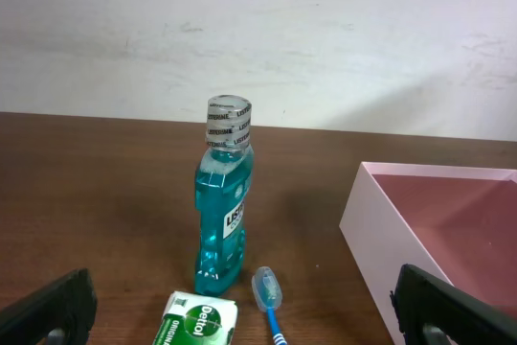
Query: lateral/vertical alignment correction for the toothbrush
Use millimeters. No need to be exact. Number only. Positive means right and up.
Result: [+15, -139]
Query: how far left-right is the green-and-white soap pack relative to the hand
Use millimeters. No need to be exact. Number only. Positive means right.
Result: -36
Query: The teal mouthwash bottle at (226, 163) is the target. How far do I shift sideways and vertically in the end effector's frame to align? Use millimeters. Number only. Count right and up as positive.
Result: [-15, -20]
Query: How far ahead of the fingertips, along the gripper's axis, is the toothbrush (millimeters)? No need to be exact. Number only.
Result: 133
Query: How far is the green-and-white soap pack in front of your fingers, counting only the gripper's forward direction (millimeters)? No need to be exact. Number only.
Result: 89
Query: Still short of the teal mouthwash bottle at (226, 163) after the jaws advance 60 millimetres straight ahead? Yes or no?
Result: yes
